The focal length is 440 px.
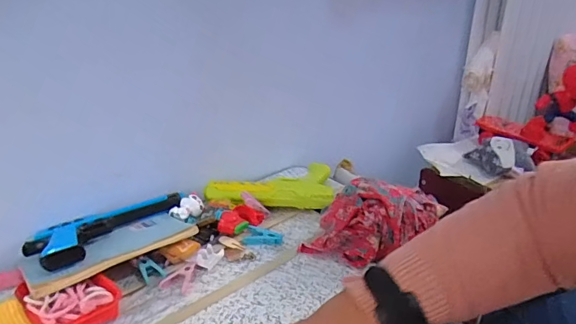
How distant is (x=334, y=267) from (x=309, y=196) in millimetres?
143

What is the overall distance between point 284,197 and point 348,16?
473 millimetres

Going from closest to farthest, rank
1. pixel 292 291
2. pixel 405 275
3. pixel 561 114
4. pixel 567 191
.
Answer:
pixel 567 191, pixel 405 275, pixel 292 291, pixel 561 114

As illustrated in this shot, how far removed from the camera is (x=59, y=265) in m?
0.505

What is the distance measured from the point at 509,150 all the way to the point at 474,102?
212mm

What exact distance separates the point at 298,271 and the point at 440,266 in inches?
9.69

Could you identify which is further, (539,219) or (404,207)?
(404,207)

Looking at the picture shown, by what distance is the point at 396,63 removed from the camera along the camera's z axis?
108.7 cm

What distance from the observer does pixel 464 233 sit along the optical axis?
0.372 m

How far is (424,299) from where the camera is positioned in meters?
0.352

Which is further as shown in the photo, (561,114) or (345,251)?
(561,114)

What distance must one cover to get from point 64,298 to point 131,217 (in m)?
0.166

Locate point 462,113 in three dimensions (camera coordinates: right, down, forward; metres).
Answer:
(0.459, -0.129, 1.148)

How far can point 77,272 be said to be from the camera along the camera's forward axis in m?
0.500

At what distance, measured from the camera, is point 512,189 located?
381 mm

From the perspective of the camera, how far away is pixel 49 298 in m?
0.474

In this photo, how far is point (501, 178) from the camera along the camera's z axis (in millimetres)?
864

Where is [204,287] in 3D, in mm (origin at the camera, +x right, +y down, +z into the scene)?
(-103, 154, 539)

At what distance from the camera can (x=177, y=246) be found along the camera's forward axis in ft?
1.866

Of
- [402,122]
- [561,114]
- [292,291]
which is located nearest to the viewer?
[292,291]

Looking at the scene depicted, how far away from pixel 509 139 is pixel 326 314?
719mm

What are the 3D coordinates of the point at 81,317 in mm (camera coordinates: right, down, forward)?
(-211, 158, 446)

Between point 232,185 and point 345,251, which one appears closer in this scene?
point 345,251
